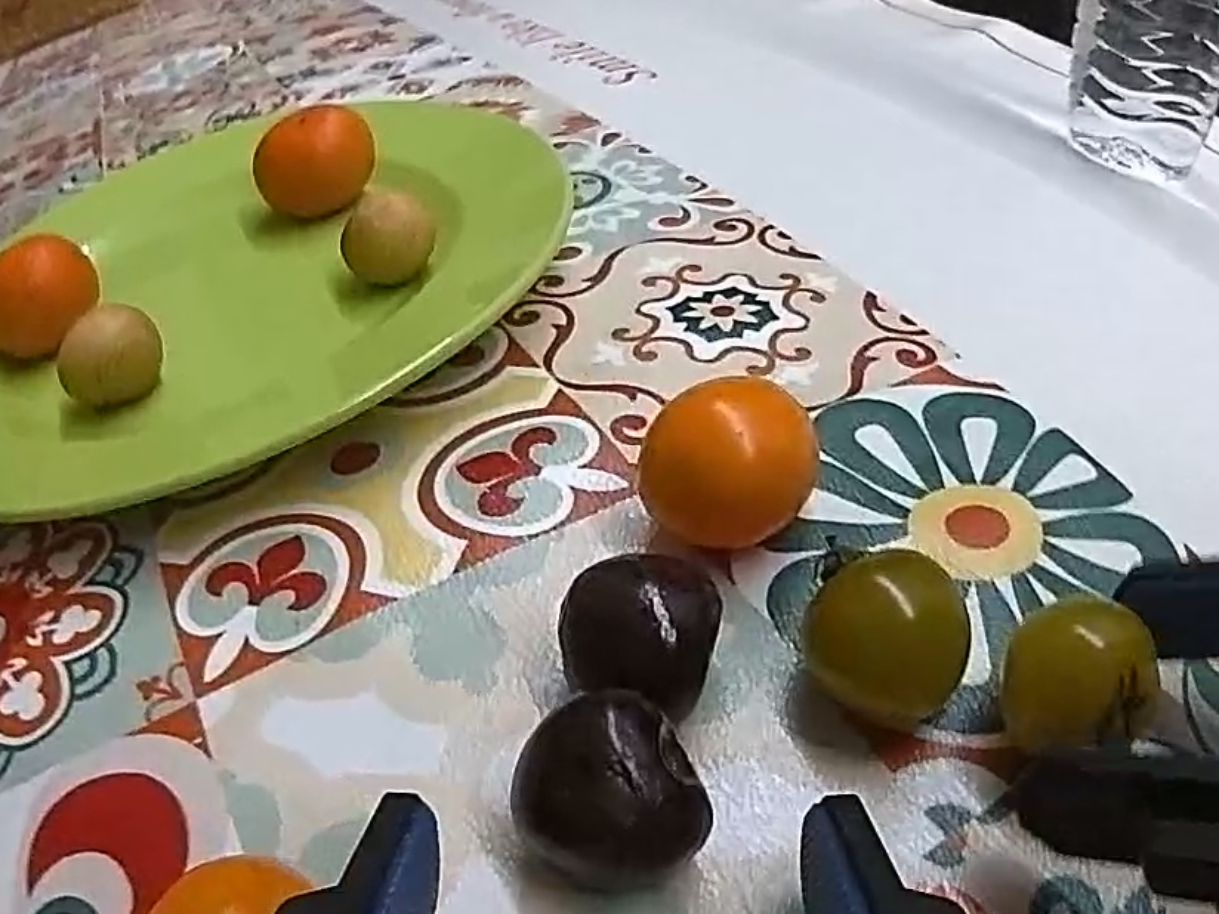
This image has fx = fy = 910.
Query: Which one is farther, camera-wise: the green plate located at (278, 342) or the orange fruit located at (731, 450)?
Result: the green plate
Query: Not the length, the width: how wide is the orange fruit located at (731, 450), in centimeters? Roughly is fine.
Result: 3 centimeters
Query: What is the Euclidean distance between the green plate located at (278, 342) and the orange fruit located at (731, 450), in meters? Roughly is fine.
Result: 0.13 meters
